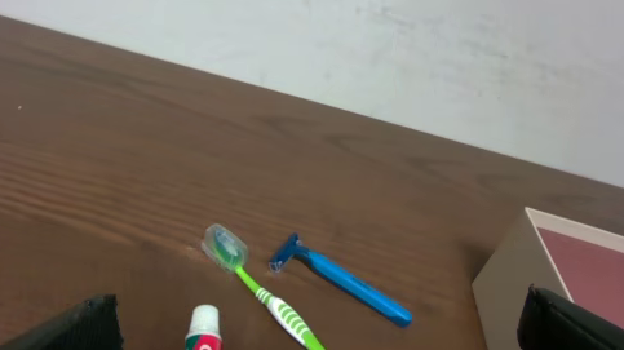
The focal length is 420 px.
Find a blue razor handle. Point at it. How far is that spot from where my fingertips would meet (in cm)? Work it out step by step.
Where the fingertips would meet: at (308, 314), depth ≈ 9.5 cm
Blue razor handle: at (327, 269), depth ≈ 32.6 cm
Ahead = object depth - fingertip depth = 32.6 - 9.5 = 23.1 cm
Right of the fingertips ≈ 1.2 cm
Down from the fingertips ≈ 4.7 cm
Total distance = √(ahead² + right² + down²) = √(23.1² + 1.2² + 4.7²) = 23.6 cm
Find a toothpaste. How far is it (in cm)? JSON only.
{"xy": [203, 342], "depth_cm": 23.9}
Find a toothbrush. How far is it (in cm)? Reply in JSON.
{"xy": [224, 247], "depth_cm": 31.5}
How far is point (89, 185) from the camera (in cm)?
35.1
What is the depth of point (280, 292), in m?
0.31
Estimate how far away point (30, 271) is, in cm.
27.0
